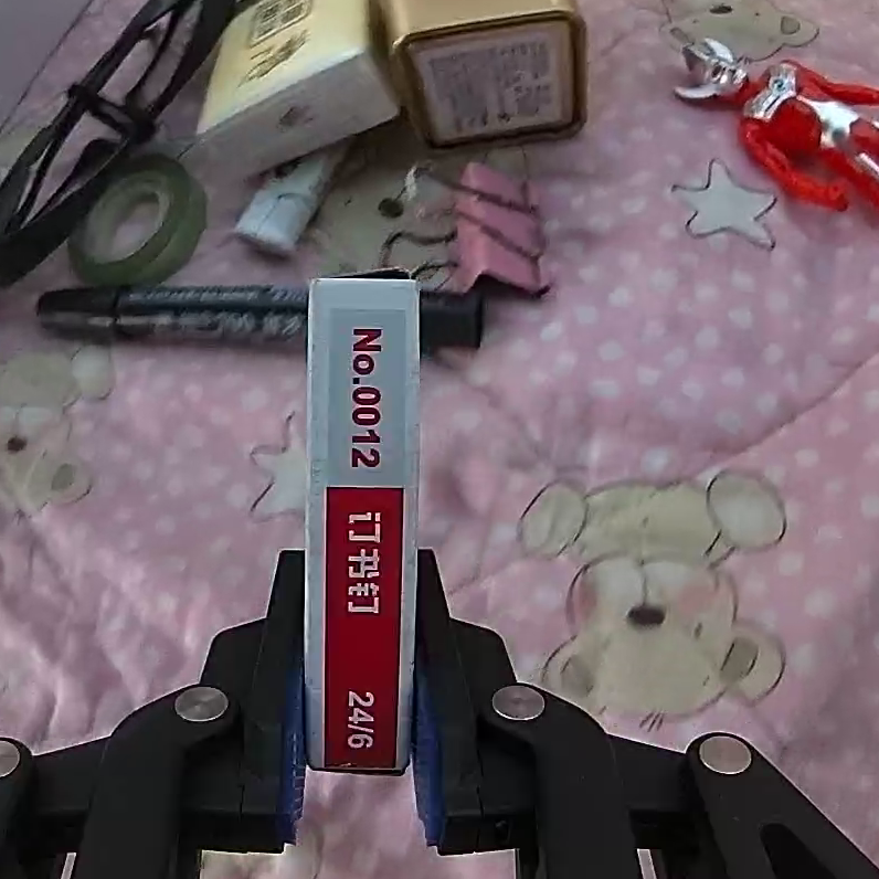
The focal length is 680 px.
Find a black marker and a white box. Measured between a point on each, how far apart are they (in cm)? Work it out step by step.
Black marker: pixel (83, 314), depth: about 19.2 cm
White box: pixel (359, 607), depth: about 8.3 cm
Difference across the image: about 9.5 cm
Depth difference = 19.2 - 8.3 = 10.9 cm
Straight-line distance = sqrt(difference across the image^2 + depth difference^2) = sqrt(9.5^2 + 10.9^2) = 14.5 cm
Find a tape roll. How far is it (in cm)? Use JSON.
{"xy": [157, 183], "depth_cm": 20.4}
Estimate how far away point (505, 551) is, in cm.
14.4
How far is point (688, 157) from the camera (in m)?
0.158
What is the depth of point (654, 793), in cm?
6.2
